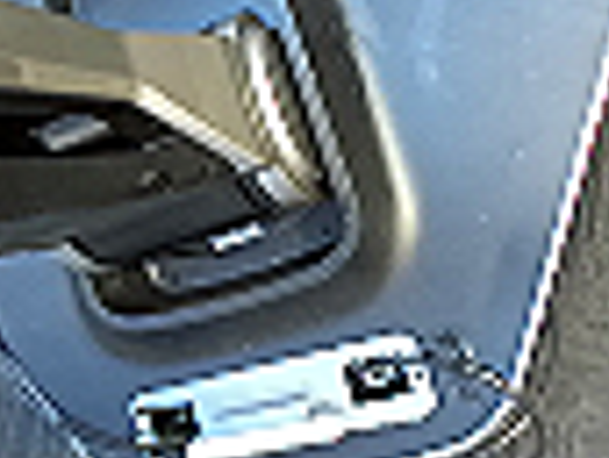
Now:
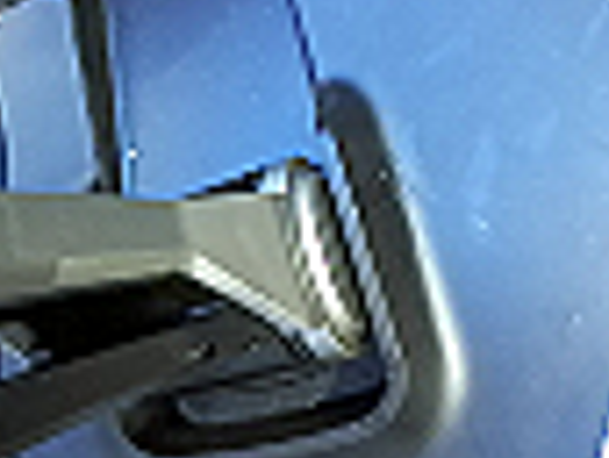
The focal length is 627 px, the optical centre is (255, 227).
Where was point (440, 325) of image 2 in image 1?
[390, 164]
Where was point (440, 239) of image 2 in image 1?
[389, 83]
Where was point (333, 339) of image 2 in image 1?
[289, 183]
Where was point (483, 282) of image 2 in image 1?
[432, 124]
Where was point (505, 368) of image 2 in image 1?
[453, 204]
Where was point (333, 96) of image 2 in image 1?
out of view
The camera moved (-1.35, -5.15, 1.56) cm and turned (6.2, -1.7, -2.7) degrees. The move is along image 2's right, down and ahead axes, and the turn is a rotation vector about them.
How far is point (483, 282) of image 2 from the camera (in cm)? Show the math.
In image 1: (432, 124)
Lens distortion: small
With the camera's turn undone = (432, 124) rotated by (-6.2, 1.7, 2.7) degrees = (453, 201)
Disparity in y = 201 − 282 = -81 px
Pixels from centre = 201 − 227 = -26 px
Depth = (focal length × move down − pixels from centre × move ahead) ÷ disparity = (627 × (-5.15) − (-26) × 1.56) ÷ (-81) = (-3229.05 − (-40.56)) ÷ (-81) = -3188.49 ÷ (-81) = 39.4 cm
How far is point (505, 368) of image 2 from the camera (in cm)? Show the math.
In image 1: (453, 204)
Lens distortion: small
With the camera's turn undone = (453, 204) rotated by (-6.2, 1.7, 2.7) degrees = (474, 282)
Disparity in y = 282 − 368 = -86 px
Pixels from centre = 282 − 227 = 55 px
Depth = (focal length × move down − pixels from centre × move ahead) ÷ disparity = (627 × (-5.15) − 55 × 1.56) ÷ (-86) = (-3229.05 − 85.8) ÷ (-86) = -3314.85 ÷ (-86) = 38.5 cm
